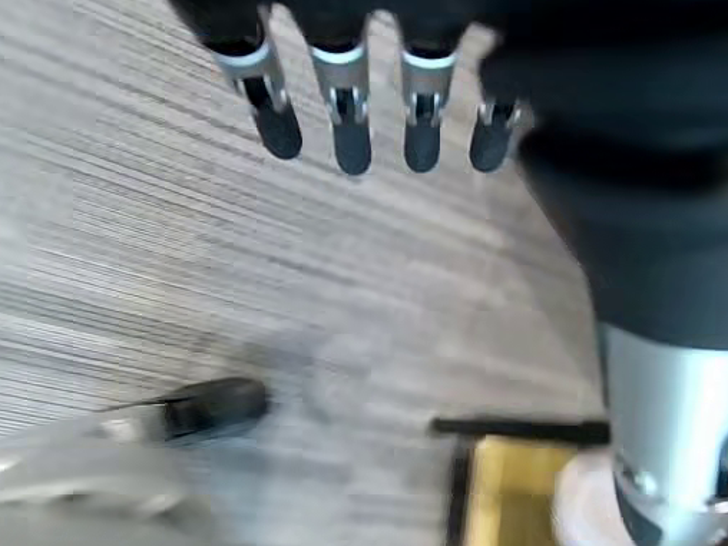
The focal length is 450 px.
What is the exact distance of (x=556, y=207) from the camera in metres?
0.102

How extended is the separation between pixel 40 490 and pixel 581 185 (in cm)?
21.8

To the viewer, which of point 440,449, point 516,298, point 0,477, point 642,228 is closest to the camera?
point 642,228

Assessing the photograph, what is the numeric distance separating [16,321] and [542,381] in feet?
2.421

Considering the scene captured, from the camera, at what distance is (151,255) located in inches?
23.89

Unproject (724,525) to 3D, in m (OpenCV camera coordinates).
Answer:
(0.126, 0.088, 0.139)

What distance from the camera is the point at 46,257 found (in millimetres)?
575

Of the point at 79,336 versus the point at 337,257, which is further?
the point at 337,257

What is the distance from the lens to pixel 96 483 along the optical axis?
0.196m

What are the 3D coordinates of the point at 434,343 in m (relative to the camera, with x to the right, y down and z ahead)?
(0.112, 0.111, 0.692)

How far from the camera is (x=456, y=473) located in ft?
2.135

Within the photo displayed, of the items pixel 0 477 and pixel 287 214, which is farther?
pixel 287 214

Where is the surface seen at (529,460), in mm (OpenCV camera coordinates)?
(237, 269, 604)

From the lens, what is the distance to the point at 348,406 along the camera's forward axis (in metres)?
0.632

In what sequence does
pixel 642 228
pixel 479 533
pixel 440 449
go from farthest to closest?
pixel 440 449
pixel 479 533
pixel 642 228

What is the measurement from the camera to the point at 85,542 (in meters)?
0.170

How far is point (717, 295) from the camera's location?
9.3 centimetres

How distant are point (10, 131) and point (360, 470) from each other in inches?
24.00

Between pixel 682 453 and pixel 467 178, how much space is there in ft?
2.267

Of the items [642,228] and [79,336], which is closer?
[642,228]

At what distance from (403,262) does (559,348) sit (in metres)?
0.326

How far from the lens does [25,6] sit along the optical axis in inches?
24.28

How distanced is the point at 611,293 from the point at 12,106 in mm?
719
